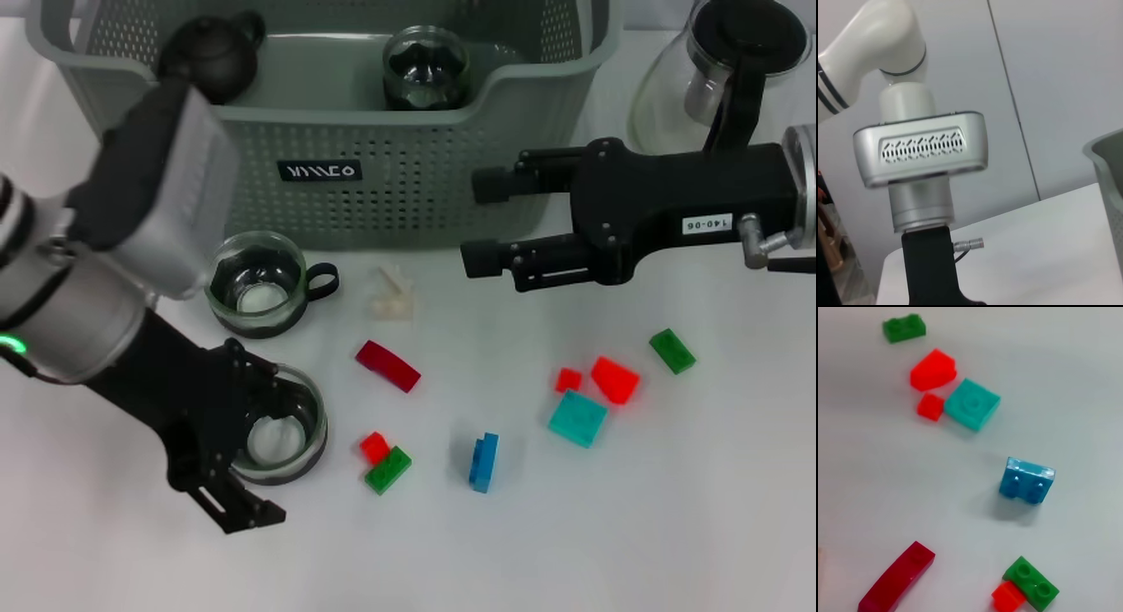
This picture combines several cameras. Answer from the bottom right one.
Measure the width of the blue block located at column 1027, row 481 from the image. Roughly 3.1 cm.
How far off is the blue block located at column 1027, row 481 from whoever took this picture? That's 27.4 cm.
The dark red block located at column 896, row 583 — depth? 23.9 cm.
